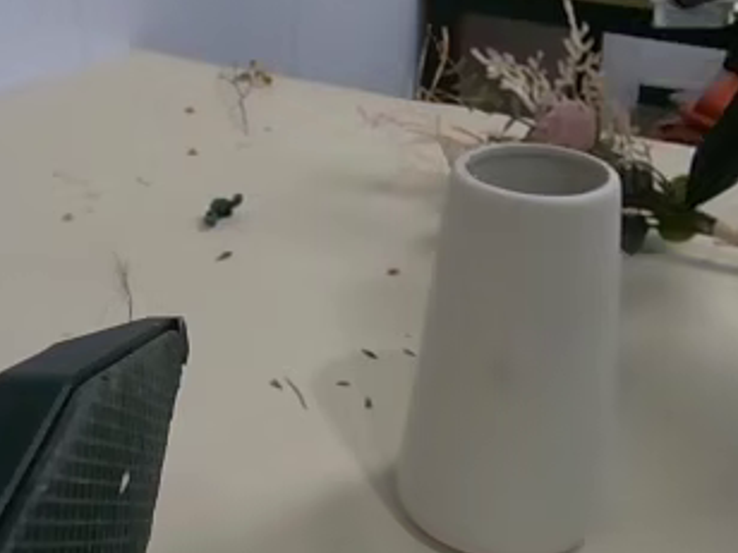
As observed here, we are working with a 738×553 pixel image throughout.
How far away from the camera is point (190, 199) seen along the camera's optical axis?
62.4 cm

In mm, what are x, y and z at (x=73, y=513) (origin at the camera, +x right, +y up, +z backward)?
(-22, -18, -73)

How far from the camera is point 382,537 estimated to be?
337 mm

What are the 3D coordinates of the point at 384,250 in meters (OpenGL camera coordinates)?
(0.009, 0.015, -0.558)

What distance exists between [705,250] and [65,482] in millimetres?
537

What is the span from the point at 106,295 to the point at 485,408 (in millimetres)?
268

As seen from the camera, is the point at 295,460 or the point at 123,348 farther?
the point at 295,460

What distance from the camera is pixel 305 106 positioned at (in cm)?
81.3

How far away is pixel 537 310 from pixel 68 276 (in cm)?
31.7

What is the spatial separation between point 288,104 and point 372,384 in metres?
0.446

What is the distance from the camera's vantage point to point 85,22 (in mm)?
897

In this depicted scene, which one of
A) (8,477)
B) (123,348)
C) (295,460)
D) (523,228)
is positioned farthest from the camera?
(295,460)

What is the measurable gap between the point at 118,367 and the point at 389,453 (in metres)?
0.303

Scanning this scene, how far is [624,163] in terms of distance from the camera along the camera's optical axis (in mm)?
531

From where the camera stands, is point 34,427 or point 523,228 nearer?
point 34,427

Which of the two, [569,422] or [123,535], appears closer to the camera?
[123,535]

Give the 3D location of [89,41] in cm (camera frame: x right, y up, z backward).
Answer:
(-26.0, 21.9, -90.7)

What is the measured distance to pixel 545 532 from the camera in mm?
316

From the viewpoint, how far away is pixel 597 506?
1.069ft

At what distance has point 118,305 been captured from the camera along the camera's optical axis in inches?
19.48

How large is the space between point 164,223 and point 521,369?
0.344 metres

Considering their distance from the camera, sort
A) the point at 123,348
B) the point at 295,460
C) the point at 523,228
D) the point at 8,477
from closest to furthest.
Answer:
the point at 8,477 < the point at 123,348 < the point at 523,228 < the point at 295,460

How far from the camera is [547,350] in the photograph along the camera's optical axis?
11.54 inches
